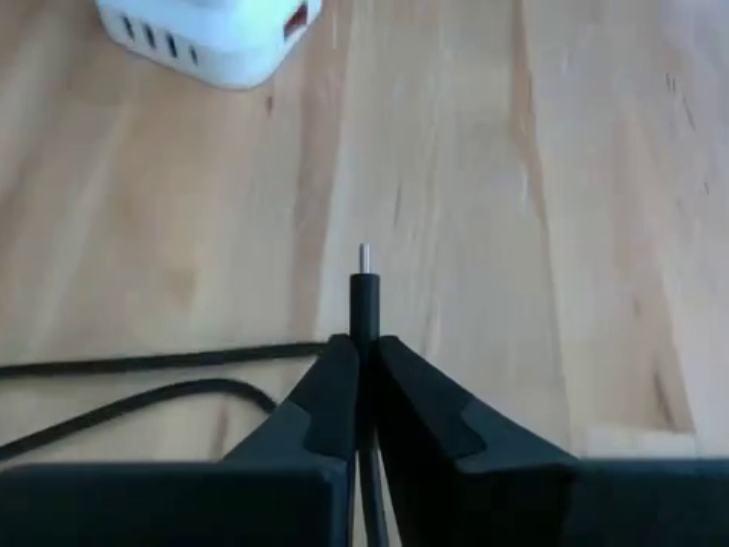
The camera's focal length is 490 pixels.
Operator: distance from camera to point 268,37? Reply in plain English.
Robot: The depth is 189 millimeters.
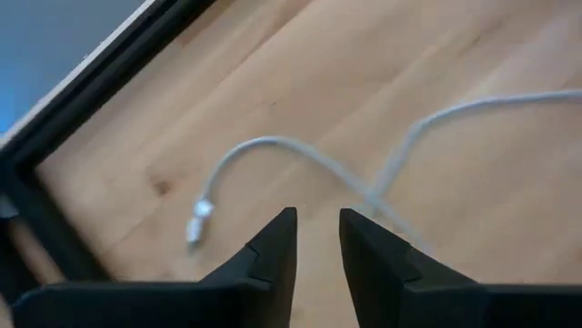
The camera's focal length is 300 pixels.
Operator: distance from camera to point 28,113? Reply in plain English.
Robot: The depth is 248 millimeters.
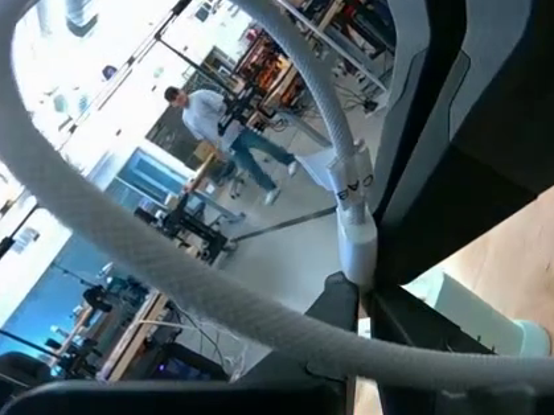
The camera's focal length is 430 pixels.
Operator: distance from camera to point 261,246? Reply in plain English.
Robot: The depth is 4177 millimeters.
